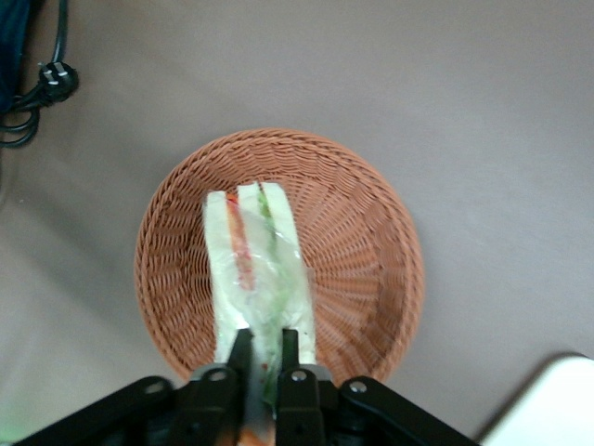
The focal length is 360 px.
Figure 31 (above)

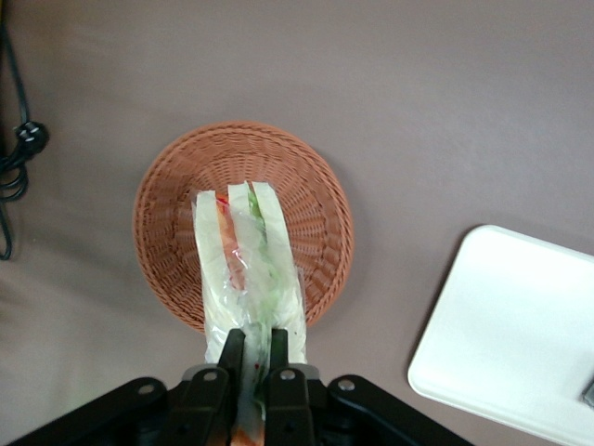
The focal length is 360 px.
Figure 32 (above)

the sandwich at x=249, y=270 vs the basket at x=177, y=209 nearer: The sandwich
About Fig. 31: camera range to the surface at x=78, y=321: 46.6 cm
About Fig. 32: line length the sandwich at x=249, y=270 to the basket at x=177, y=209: 36.5 cm
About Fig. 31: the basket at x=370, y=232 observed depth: 37.5 cm
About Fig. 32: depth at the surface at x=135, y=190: 53.0 cm
